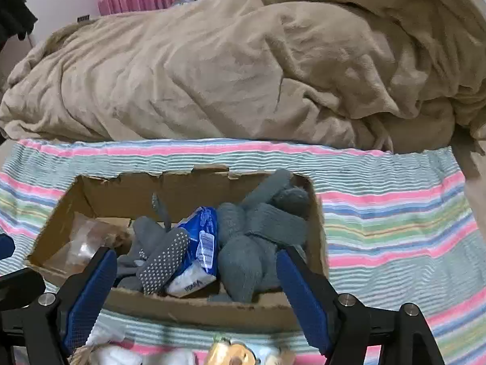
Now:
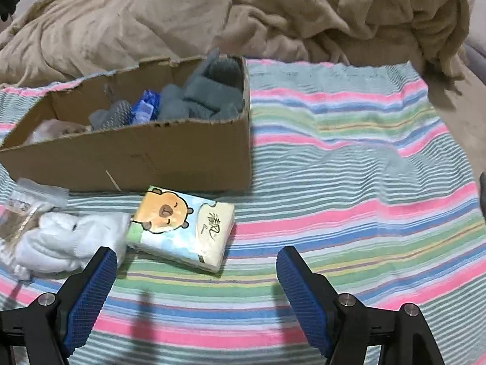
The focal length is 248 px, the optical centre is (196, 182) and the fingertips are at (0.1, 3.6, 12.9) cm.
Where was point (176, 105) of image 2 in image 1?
[240, 245]
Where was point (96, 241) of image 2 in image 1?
out of view
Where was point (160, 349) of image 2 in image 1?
out of view
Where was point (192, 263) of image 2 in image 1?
out of view
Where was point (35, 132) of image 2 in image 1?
[72, 241]
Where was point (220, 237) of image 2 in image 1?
out of view
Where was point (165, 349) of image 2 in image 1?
out of view
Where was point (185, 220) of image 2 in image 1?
out of view
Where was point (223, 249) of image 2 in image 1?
out of view
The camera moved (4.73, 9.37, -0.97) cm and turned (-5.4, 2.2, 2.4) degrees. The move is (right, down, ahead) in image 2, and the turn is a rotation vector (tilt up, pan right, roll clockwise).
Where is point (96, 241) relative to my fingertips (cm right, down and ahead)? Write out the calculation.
Match in image 1: out of view, so can't triangulate
Estimated depth ≈ 15.2 cm
Right of the camera ≈ -6.7 cm
Down from the camera ≈ 3.9 cm
From the fingertips = (right, down, depth) − fingertips = (-6.7, 3.9, 15.2) − (0.1, 3.6, 12.9) = (-6.8, 0.3, 2.3) cm
Between the fingers? no
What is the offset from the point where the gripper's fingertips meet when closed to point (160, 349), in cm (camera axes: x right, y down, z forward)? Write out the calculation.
Match in image 1: out of view, so can't triangulate
Estimated depth ≈ 12.9 cm
Right of the camera ≈ -2.3 cm
Down from the camera ≈ 10.4 cm
From the fingertips = (right, down, depth) − fingertips = (-2.3, 10.4, 12.9) − (0.1, 3.6, 12.9) = (-2.4, 6.8, 0.0) cm
Between the fingers? no
